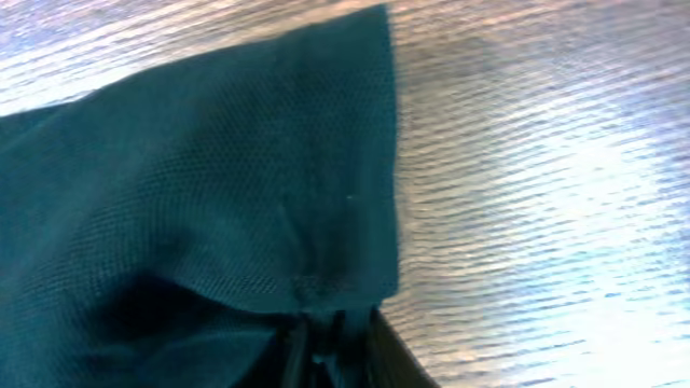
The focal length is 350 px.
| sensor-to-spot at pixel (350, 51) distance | 9.1 cm |
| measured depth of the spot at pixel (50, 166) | 10.0 cm |
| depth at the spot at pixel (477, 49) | 9.0 cm |
